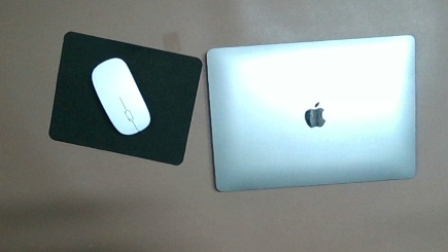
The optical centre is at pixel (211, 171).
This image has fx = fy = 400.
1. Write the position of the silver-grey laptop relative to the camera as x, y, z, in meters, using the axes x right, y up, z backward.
0.154, 0.086, -0.585
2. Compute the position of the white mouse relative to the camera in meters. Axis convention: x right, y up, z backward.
-0.140, 0.130, -0.568
